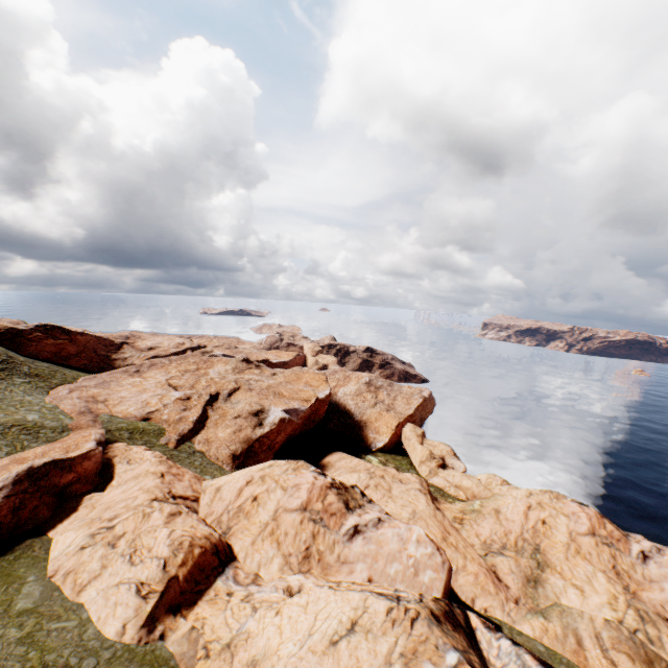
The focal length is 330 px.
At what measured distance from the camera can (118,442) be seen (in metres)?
33.4

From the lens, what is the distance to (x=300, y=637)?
12.7m

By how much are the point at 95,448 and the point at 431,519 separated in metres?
29.4

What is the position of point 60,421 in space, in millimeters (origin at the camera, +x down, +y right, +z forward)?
(8896, -27968, 34094)

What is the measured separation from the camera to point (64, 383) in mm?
47938

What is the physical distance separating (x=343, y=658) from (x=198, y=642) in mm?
7508

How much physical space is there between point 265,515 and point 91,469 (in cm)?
1470

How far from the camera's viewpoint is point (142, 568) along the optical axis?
1694 cm

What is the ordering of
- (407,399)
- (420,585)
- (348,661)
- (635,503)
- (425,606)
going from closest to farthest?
1. (348,661)
2. (425,606)
3. (420,585)
4. (635,503)
5. (407,399)

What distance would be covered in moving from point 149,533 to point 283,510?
8158mm

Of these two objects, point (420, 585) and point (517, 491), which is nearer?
point (420, 585)

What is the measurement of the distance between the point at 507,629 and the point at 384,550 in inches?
376

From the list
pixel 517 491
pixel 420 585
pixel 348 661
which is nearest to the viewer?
pixel 348 661

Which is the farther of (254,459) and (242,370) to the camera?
(242,370)

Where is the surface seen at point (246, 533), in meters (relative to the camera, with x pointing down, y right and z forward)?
(13.21, -5.76, 22.08)

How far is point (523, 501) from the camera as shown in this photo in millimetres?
31641

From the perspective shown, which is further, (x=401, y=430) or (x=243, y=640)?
(x=401, y=430)

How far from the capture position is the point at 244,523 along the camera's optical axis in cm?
2270

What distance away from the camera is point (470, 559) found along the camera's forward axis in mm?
26141

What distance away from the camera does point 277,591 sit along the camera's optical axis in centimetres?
1775

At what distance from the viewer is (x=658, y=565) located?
27.1 m

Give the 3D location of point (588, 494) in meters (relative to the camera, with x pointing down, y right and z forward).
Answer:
(24.15, 38.31, 50.34)

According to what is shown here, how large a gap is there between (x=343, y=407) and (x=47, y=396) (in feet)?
151
